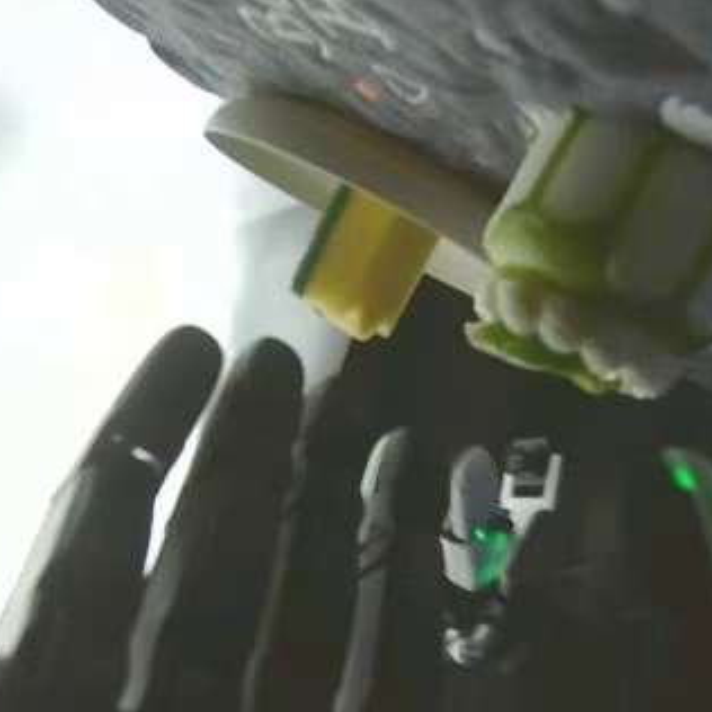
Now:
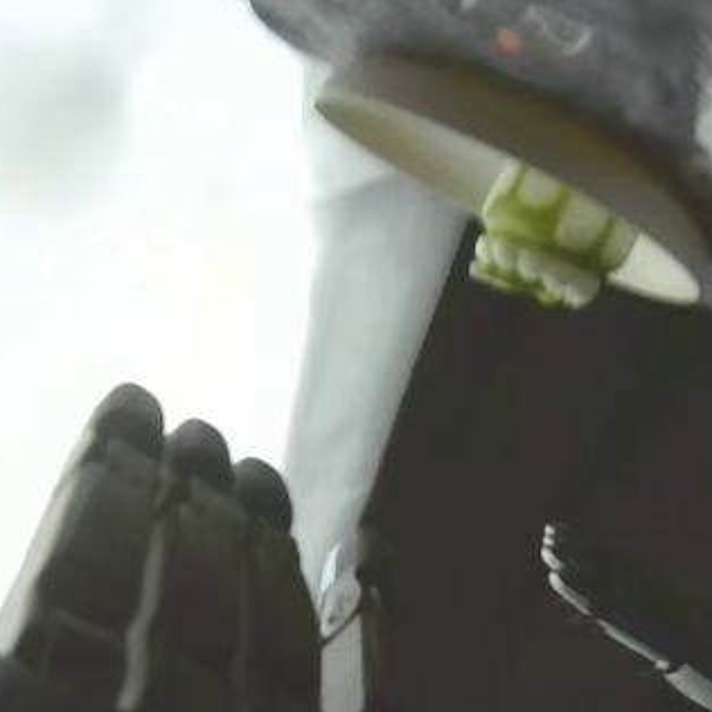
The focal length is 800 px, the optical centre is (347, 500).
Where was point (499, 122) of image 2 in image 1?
[365, 163]
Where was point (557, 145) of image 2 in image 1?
[419, 184]
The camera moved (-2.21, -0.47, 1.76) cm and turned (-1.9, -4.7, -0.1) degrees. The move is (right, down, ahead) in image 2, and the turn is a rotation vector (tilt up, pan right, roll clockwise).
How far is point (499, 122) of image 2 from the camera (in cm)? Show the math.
In image 1: (365, 163)
Lens distortion: too large to triangulate
Depth ≈ 27.2 cm
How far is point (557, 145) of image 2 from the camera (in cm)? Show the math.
In image 1: (419, 184)
Lens distortion: too large to triangulate
Depth ≈ 26.9 cm
